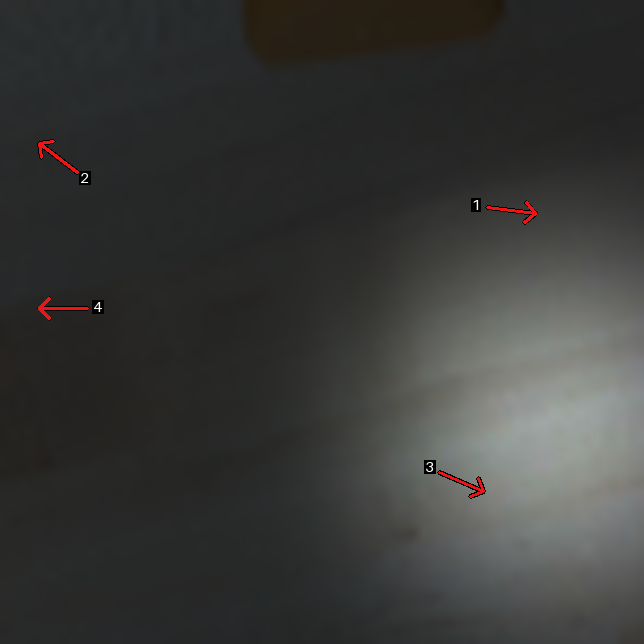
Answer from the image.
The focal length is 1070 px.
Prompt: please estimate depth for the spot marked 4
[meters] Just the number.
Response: 0.229

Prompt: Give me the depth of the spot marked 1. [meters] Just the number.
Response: 0.220

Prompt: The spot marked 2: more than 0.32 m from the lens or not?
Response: No

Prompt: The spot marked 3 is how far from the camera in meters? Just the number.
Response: 0.254

